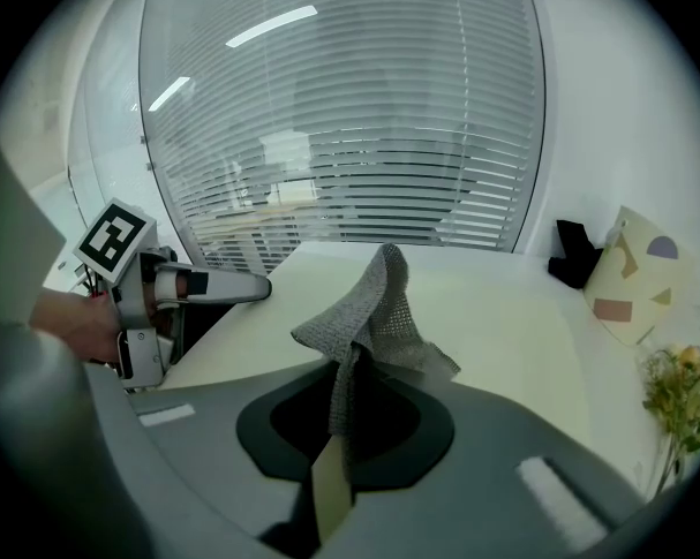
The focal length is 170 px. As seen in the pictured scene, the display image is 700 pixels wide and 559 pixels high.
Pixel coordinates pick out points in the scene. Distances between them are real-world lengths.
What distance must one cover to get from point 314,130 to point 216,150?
28.2cm

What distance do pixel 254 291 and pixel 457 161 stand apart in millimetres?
396

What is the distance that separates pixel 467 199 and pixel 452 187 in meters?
0.04

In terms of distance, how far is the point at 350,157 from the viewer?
0.30 m

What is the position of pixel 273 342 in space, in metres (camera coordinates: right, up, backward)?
(-0.063, -0.052, -0.133)

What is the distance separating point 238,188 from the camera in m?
0.39

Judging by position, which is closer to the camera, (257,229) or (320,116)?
(320,116)

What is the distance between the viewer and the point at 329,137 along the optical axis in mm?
285

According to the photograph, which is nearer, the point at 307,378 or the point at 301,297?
the point at 307,378

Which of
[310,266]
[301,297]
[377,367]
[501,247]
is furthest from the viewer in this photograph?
[501,247]

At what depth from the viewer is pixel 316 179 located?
345mm

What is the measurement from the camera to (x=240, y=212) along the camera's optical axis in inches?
17.23

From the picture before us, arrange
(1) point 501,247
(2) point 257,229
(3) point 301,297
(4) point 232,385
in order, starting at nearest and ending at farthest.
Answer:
(4) point 232,385
(3) point 301,297
(1) point 501,247
(2) point 257,229

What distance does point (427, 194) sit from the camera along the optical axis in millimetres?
319

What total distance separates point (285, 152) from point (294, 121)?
0.227ft

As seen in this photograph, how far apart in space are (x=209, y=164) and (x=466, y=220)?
0.67 metres

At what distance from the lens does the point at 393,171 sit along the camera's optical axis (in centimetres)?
30.6

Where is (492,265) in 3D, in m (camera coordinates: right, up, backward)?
(0.273, 0.026, -0.277)

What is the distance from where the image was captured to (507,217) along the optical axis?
29.4cm

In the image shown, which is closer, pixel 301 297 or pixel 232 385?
pixel 232 385

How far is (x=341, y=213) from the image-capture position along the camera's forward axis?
38.5cm

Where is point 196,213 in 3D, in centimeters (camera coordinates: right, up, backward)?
(-53.4, 22.6, -47.0)

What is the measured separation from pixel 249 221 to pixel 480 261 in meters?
0.58
